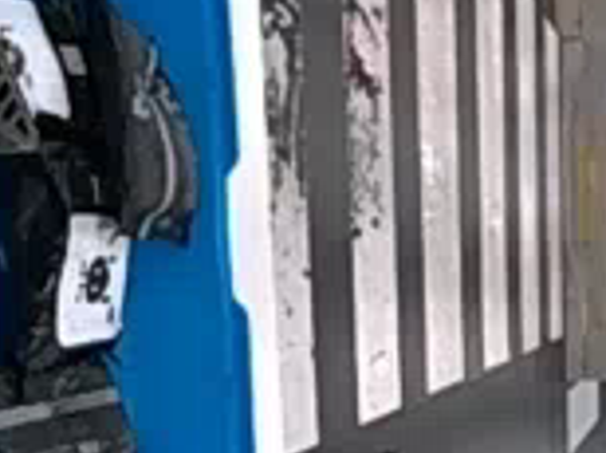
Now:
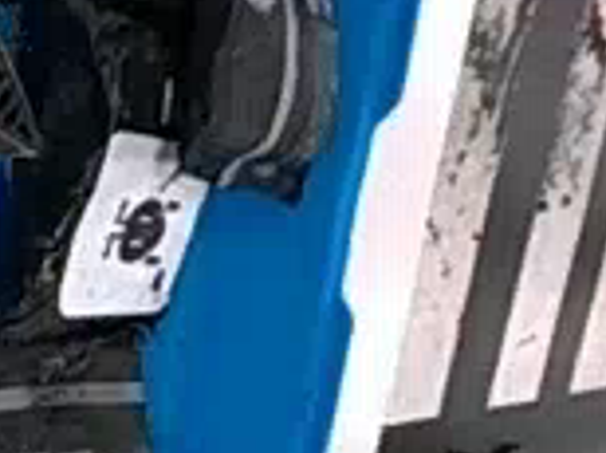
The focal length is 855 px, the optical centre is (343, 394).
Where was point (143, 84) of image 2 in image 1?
[80, 181]
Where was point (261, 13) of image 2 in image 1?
[144, 121]
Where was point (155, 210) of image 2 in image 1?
[103, 263]
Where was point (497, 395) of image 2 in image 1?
[366, 412]
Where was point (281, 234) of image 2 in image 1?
[182, 268]
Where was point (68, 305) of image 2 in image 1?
[63, 338]
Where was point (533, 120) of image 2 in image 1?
[326, 159]
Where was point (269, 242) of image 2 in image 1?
[174, 275]
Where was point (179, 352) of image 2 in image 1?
[127, 372]
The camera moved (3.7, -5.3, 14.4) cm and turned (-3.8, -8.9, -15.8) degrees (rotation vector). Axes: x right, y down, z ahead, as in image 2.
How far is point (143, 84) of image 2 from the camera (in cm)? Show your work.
Same point in image 1: (80, 181)
Lens distortion: small
With the camera's turn undone = (80, 181) rotated by (3.8, 8.9, 15.8) degrees = (288, 82)
Disparity in x = 288 - 143 = 145 px
Pixels from centre = 288 - 343 = -55 px
Depth = (focal length · move right - pixels from centre · move ahead) / disparity = (855 · 3.7 - (-55) · 14.4) / 145 = (3163.5 - (-792)) / 145 = 3955.5 / 145 = 27.3 cm
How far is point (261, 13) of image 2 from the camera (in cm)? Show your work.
Same point in image 1: (144, 121)
Lens distortion: small
With the camera's turn undone = (144, 121) rotated by (3.8, 8.9, 15.8) degrees = (365, 36)
Disparity in x = 365 - 261 = 104 px
Pixels from centre = 365 - 343 = 22 px
Depth = (focal length · move right - pixels from centre · move ahead) / disparity = (855 · 3.7 - 22 · 14.4) / 104 = (3163.5 - 316.8) / 104 = 2846.7 / 104 = 27.4 cm
